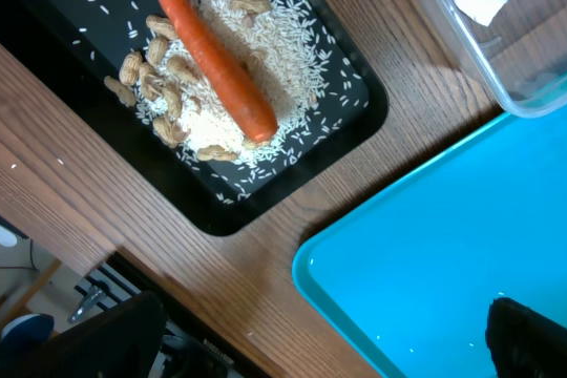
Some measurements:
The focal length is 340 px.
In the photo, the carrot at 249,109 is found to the left of the gripper.
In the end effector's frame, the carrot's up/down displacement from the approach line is 1.7 cm up.
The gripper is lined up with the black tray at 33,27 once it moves 21.4 cm to the left and 7.0 cm up.
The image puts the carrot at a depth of 24.3 cm.
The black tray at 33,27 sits 24.7 cm from the camera.
